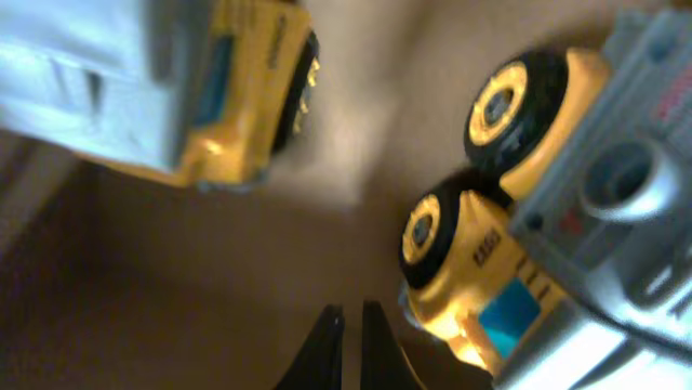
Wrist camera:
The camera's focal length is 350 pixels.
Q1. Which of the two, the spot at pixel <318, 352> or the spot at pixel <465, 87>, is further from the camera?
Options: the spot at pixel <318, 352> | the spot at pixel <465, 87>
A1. the spot at pixel <465, 87>

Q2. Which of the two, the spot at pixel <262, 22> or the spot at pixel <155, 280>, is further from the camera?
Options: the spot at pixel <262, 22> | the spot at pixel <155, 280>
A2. the spot at pixel <155, 280>

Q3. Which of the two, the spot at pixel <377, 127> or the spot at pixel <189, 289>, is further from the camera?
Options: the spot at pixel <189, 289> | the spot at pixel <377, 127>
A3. the spot at pixel <189, 289>

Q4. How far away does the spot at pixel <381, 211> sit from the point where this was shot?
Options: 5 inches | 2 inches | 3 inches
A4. 5 inches

